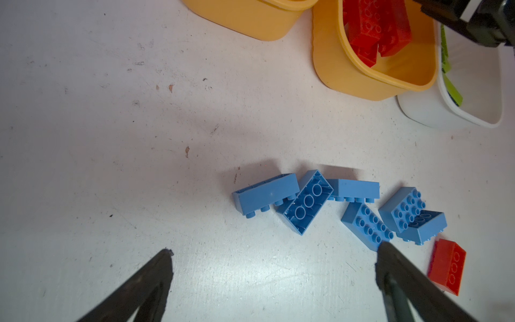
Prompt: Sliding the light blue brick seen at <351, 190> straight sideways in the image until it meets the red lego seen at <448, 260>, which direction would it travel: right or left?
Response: right

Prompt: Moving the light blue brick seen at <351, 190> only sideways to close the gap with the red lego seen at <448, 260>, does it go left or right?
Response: right

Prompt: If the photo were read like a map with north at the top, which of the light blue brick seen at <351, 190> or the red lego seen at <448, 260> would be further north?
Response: the light blue brick

